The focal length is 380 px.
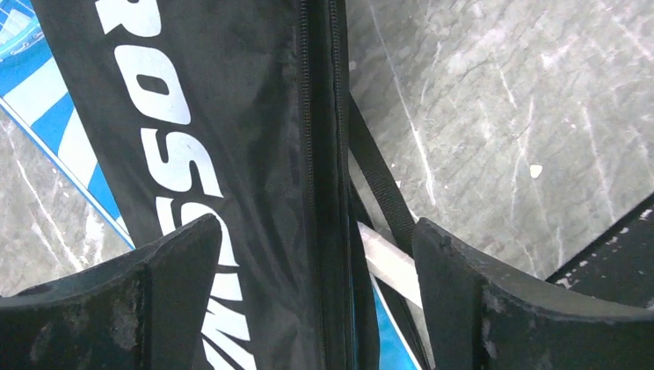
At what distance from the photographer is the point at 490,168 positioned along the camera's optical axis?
285 mm

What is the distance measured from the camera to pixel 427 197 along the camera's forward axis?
288 millimetres

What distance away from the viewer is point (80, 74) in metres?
0.251

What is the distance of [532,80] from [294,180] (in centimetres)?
20.1

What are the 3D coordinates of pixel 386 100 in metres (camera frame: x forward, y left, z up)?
(0.280, -0.044, 0.063)

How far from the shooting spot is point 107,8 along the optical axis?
0.220 meters

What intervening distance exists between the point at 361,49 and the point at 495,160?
13.0cm

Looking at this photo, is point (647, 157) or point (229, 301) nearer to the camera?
point (229, 301)

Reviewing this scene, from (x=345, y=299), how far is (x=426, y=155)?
0.410 ft

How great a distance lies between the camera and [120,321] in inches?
3.14

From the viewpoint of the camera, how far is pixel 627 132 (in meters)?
0.281

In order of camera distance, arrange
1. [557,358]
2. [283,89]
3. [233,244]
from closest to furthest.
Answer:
[557,358], [283,89], [233,244]

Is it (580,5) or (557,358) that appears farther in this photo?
(580,5)

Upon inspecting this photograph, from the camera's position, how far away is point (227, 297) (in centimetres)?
24.5

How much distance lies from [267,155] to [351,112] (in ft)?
0.323

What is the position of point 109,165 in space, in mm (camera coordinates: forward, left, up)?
(265, 152, 14)

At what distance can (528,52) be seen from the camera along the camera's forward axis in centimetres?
27.5

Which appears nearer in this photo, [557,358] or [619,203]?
[557,358]

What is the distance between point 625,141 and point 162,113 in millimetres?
330

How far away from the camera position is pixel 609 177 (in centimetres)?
28.5

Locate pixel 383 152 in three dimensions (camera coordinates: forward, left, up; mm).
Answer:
(284, -43, 24)

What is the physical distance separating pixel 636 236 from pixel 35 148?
0.466 metres

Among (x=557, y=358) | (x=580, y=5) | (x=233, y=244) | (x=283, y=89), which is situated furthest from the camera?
(x=580, y=5)
